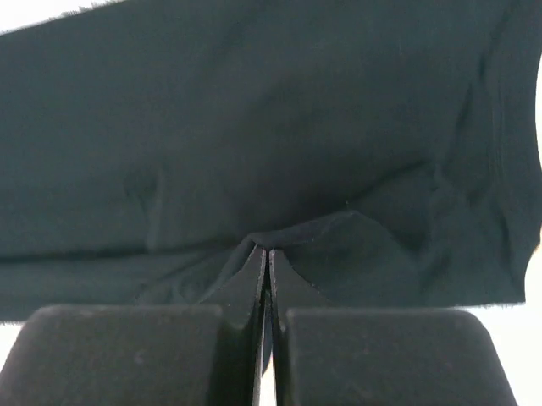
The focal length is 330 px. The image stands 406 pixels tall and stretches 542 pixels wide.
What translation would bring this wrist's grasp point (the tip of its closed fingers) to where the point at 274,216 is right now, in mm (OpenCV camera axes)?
(4, -11, 104)

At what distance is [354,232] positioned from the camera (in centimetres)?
23.1

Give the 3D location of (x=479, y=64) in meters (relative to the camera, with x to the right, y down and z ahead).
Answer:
(0.126, -0.086, 0.199)

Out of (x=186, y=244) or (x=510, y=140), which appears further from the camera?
(x=186, y=244)

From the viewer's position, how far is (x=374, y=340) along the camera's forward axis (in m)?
0.032

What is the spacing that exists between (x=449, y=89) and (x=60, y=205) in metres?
0.319

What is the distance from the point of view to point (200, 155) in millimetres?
253

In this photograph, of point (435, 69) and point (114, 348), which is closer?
point (114, 348)

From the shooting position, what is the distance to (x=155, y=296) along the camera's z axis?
0.281m

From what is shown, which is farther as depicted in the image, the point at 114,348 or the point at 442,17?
the point at 442,17

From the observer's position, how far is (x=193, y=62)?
0.234 m

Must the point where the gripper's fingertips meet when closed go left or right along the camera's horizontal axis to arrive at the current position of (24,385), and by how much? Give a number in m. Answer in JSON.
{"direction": "left", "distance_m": 0.021}

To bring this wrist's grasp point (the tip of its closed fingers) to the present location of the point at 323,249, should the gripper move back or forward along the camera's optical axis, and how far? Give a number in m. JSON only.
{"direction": "forward", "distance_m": 0.085}

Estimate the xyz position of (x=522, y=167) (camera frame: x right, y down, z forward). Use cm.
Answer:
(16.1, -2.5, 21.1)

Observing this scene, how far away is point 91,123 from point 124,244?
0.103 m

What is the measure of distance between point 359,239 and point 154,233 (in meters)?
0.165

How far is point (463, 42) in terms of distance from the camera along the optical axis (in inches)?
7.76

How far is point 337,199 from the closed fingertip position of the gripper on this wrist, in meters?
0.105

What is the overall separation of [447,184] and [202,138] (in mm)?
174

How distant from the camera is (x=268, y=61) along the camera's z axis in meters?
0.221

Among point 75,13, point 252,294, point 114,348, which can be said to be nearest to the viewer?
point 114,348

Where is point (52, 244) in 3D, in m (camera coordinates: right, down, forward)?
(-0.202, 0.034, 0.305)

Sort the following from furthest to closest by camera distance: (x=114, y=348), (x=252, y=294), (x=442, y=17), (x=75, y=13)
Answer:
(x=75, y=13) > (x=442, y=17) > (x=252, y=294) > (x=114, y=348)

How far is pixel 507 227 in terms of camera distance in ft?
0.721

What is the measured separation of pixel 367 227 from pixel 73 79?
0.823ft

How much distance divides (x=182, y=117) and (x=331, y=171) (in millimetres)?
116

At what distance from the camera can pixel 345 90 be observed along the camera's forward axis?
0.217 m
